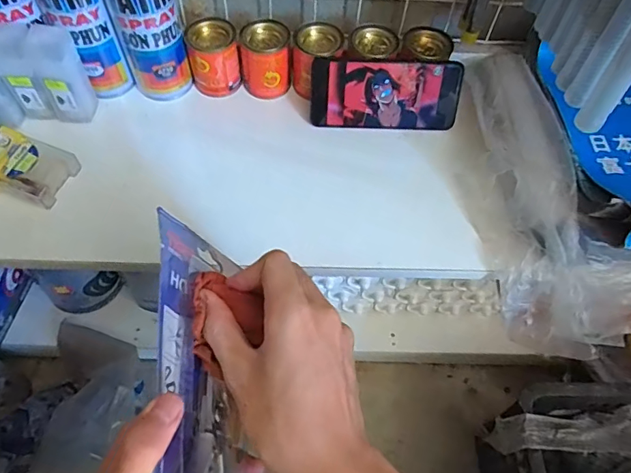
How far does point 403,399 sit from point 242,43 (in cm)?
56.6

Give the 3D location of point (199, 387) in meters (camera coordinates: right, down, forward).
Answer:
(-0.074, 0.096, 0.301)

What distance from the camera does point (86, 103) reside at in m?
0.511

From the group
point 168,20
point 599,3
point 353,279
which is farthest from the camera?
point 353,279

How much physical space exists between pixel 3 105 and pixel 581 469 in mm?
789

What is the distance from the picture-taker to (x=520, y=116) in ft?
1.683

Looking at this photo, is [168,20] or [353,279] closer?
[168,20]

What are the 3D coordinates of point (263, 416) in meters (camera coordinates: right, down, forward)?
(-0.028, 0.097, 0.254)

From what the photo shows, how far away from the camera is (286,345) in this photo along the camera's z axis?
259mm

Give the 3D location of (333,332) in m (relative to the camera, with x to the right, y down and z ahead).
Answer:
(0.011, 0.056, 0.277)

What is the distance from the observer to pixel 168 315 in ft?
0.961

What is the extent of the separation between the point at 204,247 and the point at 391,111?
0.927ft

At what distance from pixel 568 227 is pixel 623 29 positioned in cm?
17.0

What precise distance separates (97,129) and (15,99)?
0.278ft

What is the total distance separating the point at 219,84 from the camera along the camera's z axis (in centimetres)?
54.1

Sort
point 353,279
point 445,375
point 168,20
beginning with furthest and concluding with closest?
point 445,375
point 353,279
point 168,20

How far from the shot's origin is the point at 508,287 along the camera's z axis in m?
0.451

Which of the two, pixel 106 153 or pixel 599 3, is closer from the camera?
pixel 599 3

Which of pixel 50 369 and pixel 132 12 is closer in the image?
pixel 132 12

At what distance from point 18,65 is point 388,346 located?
1.930 ft

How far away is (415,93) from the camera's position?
521mm

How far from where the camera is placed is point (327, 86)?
0.515 meters

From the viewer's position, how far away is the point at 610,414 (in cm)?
60.5
